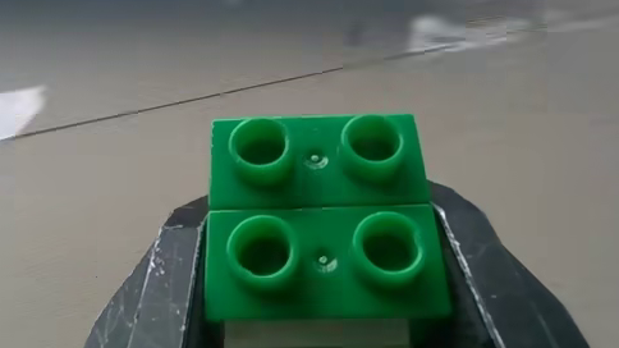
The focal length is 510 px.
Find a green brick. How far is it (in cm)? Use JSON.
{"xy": [313, 161], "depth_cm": 7.9}
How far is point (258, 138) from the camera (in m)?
0.080
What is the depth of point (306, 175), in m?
0.077
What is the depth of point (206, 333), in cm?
6.8
